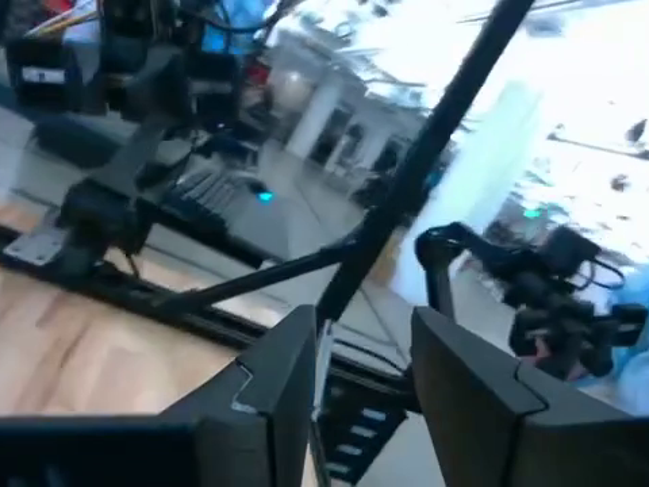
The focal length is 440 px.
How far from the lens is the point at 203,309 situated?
69.7cm

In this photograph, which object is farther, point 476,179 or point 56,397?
point 476,179

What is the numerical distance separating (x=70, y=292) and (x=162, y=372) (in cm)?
17.9

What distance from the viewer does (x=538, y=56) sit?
151.53 inches

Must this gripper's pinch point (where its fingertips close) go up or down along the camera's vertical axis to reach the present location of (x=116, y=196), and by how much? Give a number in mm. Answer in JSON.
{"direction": "up", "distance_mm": 79}

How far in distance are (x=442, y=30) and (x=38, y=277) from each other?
4385 millimetres

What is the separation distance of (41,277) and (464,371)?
2.123 feet

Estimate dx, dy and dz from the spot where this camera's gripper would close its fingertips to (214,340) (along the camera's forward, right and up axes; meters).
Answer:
(0.565, -0.180, -0.129)

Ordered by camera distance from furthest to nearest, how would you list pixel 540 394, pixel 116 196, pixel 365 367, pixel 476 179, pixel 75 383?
pixel 476 179
pixel 365 367
pixel 116 196
pixel 75 383
pixel 540 394

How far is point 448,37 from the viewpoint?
4.159 metres

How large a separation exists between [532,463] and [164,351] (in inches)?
23.64

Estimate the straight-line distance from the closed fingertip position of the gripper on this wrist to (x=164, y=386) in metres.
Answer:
0.489

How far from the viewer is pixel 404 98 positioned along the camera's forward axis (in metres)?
4.309

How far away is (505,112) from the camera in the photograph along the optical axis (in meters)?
3.848

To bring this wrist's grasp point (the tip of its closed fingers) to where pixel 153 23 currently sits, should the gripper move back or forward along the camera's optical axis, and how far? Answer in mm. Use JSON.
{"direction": "forward", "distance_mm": 314}

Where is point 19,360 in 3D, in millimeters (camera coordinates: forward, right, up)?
(452, -319, -122)

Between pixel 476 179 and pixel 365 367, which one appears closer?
pixel 365 367

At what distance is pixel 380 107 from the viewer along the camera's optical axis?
4.323 m

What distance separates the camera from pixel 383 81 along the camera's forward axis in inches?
168.51

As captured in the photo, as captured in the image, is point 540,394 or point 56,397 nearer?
point 540,394

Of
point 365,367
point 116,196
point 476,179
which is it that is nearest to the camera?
point 116,196

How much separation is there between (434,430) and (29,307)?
58.4cm

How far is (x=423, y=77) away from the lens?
4261 millimetres

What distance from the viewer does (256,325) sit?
0.738 metres

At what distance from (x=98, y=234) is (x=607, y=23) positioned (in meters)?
4.504

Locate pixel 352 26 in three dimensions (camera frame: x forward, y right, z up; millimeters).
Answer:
(4176, 264, 2068)

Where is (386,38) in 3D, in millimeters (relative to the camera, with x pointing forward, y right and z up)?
(4195, 589, 1961)
